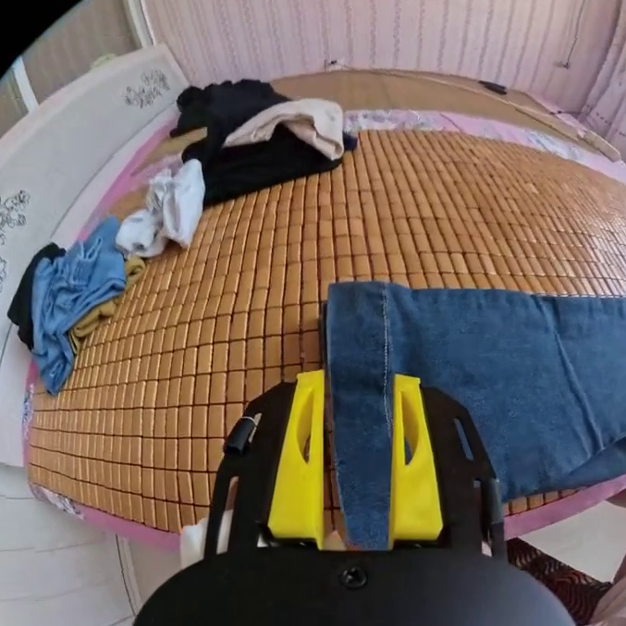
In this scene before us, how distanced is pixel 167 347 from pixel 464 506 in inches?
18.80

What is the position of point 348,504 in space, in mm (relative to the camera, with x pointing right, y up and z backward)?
(30, -197, -220)

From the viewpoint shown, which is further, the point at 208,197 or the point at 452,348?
the point at 208,197

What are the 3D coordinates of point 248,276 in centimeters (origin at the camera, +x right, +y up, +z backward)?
(-11.3, 6.5, -45.9)

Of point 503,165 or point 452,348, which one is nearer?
point 452,348

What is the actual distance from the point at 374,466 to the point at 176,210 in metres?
0.604

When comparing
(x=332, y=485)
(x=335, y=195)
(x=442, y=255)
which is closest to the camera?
(x=332, y=485)

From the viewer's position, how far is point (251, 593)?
0.107 feet

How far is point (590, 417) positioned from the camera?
0.677ft

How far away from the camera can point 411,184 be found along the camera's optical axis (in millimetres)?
522

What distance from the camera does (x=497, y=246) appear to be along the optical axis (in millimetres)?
407

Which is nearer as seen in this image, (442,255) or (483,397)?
(483,397)

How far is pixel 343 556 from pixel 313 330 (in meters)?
0.334

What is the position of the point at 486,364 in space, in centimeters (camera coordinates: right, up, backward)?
(22.3, -5.9, -28.1)

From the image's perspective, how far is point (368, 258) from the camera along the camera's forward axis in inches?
16.80

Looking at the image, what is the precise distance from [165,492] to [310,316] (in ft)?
1.143

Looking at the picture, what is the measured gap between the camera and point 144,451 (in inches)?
13.49

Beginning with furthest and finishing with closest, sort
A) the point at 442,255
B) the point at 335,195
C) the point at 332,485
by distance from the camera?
the point at 335,195 > the point at 442,255 > the point at 332,485

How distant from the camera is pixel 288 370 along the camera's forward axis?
1.148 ft

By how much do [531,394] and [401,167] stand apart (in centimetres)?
56.2

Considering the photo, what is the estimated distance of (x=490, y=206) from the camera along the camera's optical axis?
46.3 centimetres

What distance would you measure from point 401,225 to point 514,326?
0.879ft

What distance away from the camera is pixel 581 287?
330 mm
